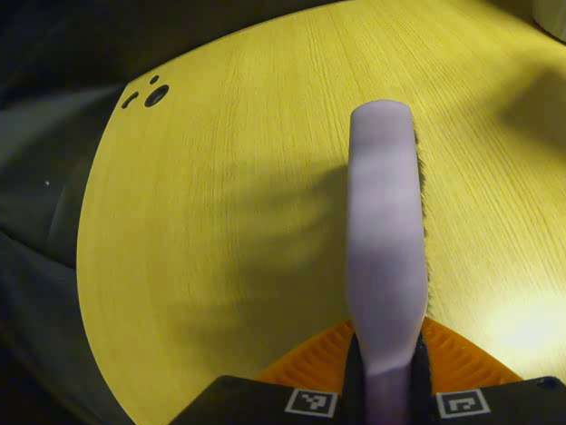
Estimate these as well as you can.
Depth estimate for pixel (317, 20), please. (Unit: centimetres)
Approximately 33.0cm.
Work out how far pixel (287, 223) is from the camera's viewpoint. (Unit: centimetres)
Approximately 22.6cm.
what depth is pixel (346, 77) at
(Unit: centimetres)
Approximately 26.4cm.
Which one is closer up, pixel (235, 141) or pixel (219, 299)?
Pixel (219, 299).
